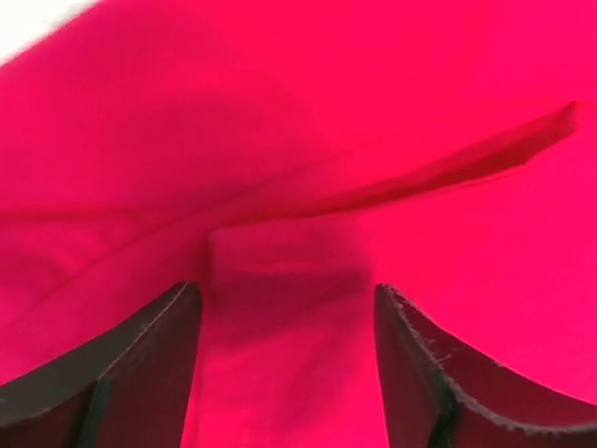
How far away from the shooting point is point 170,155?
0.454 ft

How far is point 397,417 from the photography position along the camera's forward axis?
10.1 cm

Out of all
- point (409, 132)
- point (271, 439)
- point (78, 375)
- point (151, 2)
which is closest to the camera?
point (78, 375)

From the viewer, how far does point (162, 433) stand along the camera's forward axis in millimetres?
105

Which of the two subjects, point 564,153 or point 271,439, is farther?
point 271,439

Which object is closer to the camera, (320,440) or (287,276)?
(287,276)

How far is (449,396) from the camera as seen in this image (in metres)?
0.074

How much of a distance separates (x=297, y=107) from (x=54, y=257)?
76 mm

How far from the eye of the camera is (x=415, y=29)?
0.441ft

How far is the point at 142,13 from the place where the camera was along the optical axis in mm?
123

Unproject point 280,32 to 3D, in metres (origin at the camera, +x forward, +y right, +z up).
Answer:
(0.130, -0.004, 0.047)

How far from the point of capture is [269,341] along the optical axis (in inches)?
6.58

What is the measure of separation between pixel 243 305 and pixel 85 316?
0.044 m

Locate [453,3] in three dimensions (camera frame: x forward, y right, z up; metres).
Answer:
(0.133, 0.040, 0.056)

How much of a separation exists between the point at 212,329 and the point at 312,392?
42 mm

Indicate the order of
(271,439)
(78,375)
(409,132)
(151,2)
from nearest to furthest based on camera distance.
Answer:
1. (78,375)
2. (151,2)
3. (409,132)
4. (271,439)

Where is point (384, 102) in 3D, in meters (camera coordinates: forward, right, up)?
(0.142, 0.023, 0.033)

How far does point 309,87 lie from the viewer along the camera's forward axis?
0.448 feet

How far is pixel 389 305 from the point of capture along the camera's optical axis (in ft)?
0.399

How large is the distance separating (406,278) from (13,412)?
12.1cm

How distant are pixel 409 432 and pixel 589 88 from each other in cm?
11.5

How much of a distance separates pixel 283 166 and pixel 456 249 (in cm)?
6.1

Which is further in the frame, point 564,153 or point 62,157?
point 564,153
